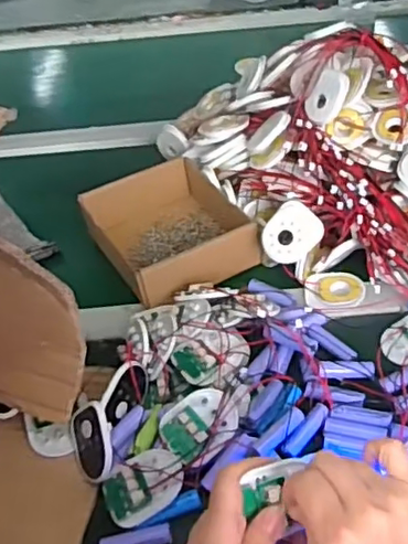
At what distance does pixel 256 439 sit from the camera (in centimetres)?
50.3

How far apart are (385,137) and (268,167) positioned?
123mm

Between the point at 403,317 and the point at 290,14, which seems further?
the point at 290,14

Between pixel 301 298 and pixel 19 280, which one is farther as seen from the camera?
pixel 301 298

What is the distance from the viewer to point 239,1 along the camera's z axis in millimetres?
1194

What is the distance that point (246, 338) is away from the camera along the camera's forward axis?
0.595 metres

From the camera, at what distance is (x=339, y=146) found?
65.4cm

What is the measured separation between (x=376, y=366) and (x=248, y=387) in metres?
0.109

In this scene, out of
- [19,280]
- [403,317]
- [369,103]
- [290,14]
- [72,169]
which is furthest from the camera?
[290,14]

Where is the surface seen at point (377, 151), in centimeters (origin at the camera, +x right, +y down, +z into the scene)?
(18.2, -12.6, 66.6)

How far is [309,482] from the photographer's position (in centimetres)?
36.0

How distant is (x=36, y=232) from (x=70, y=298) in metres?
0.308

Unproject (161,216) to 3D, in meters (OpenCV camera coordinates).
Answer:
(-0.046, -0.062, 0.751)

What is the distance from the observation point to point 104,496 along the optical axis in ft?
1.642

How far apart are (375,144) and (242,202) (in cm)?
15.3

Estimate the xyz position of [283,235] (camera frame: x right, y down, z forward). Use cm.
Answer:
(7.7, -3.5, 61.8)

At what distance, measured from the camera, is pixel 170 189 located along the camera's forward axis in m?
0.766

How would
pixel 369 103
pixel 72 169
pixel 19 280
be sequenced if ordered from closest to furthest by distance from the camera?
pixel 19 280 < pixel 369 103 < pixel 72 169

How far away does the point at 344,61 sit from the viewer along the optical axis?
0.688 meters

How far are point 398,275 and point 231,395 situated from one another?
0.197m

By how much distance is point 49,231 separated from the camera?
78.7 cm

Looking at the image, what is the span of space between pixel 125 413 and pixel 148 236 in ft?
0.780

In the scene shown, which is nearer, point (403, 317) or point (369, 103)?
point (403, 317)
